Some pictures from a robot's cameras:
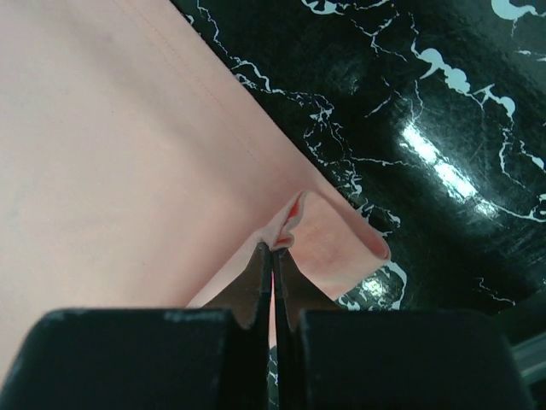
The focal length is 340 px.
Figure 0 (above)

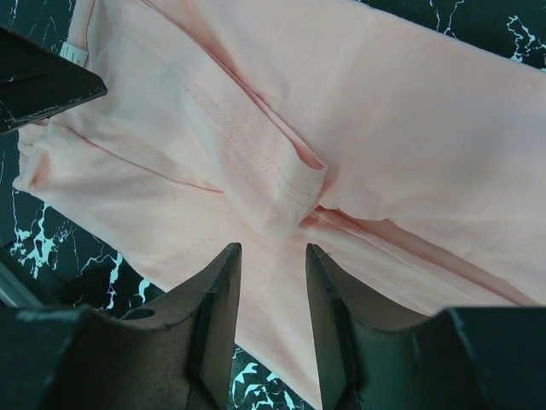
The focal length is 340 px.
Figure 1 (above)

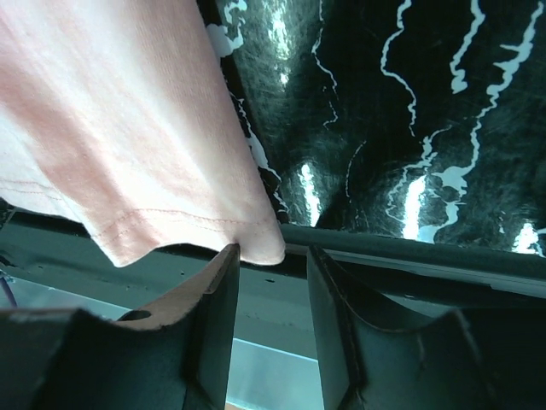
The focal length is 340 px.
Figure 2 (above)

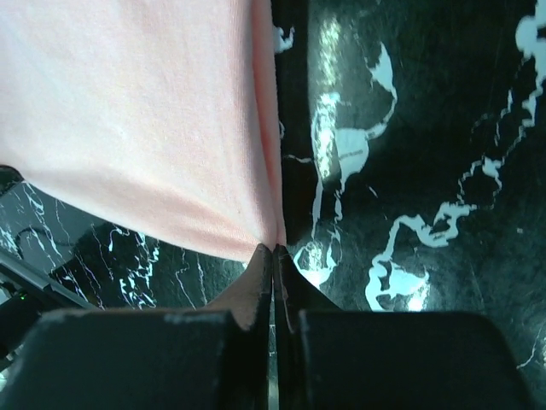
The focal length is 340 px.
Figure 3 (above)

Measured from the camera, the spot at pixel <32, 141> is 21.5 centimeters away.
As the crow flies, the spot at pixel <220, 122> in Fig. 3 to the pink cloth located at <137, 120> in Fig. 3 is 5.2 centimeters.
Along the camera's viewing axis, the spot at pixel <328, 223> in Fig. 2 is 13.8 centimeters out.
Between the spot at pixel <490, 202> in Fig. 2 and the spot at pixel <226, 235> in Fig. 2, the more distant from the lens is the spot at pixel <226, 235> in Fig. 2.
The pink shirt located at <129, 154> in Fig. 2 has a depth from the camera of 13.5 centimeters.
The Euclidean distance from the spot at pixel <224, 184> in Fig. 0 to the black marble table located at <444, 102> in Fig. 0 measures 13.1 centimeters.
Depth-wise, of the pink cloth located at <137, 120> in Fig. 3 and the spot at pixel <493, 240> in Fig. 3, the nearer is the spot at pixel <493, 240> in Fig. 3.
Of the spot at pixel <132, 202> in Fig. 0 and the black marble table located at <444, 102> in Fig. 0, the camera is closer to the black marble table located at <444, 102> in Fig. 0.
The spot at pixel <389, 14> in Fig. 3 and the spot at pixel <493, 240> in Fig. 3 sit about 8.2 centimeters from each other.
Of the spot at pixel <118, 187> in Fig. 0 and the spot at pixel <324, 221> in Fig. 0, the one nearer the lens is the spot at pixel <324, 221> in Fig. 0.
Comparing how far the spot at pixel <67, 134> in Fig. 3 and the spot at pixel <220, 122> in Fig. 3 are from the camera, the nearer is the spot at pixel <220, 122> in Fig. 3.
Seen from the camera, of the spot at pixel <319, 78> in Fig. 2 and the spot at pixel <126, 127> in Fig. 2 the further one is the spot at pixel <126, 127> in Fig. 2.
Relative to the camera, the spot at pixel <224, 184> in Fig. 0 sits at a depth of 21.2 centimeters.
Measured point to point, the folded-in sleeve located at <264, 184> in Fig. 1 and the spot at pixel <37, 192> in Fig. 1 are 21.7 centimeters apart.
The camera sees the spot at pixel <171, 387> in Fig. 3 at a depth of 3.0 centimeters.
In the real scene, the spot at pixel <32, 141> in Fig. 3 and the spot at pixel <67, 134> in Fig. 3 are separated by 4.2 centimeters, point to point.
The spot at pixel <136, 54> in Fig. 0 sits 19.6 centimeters from the camera.
